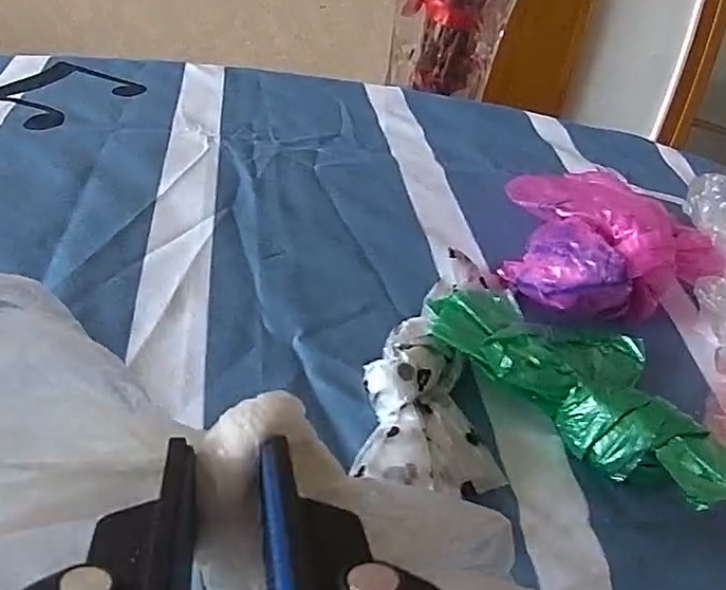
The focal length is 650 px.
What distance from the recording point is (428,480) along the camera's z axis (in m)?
0.19

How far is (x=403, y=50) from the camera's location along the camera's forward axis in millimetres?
537

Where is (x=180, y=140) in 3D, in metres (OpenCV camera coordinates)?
(-0.101, -0.088, 0.347)

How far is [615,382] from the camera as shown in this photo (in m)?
0.26

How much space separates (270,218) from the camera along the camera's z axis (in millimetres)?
304

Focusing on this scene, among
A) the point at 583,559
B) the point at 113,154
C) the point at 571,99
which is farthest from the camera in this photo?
the point at 571,99

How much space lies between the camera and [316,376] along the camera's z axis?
0.23 metres

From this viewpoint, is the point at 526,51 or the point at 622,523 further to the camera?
the point at 526,51

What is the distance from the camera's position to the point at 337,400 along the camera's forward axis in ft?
0.74

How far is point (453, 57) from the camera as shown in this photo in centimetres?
53.1

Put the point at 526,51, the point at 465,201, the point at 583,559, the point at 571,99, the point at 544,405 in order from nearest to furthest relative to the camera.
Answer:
the point at 583,559, the point at 544,405, the point at 465,201, the point at 526,51, the point at 571,99

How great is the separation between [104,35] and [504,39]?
21.51 inches

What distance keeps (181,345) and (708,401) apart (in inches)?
9.36

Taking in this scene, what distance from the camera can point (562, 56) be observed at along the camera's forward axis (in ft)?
2.84

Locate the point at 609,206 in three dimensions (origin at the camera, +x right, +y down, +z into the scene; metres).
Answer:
(0.120, -0.041, 0.295)

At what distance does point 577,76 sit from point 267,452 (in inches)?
36.96

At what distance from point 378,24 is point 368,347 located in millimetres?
686

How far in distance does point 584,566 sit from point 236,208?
0.22 metres

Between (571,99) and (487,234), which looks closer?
(487,234)

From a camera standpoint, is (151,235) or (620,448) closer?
(620,448)

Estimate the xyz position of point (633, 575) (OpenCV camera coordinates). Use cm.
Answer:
(9.6, 9.2, 19.3)

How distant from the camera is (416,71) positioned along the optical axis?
0.54 metres

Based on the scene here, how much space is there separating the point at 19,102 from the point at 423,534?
0.36m
